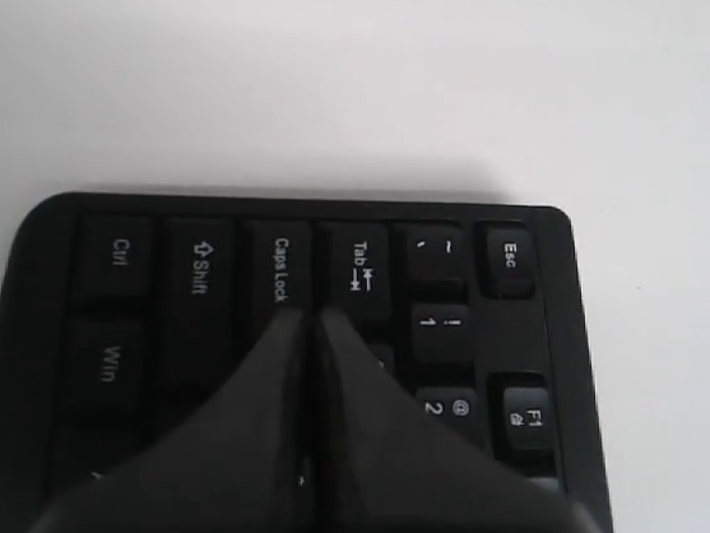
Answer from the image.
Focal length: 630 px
| the key at pixel column 116, row 242 real width (millimeters) | 16 |
| the keyboard at pixel column 137, row 299 → the key at pixel column 116, row 242 length (millimeters) | 14 |
| the key at pixel column 116, row 242 depth (from camera) (millimeters) | 148 |
| the keyboard at pixel column 137, row 299 depth from viewpoint (millimeters) | 144 |
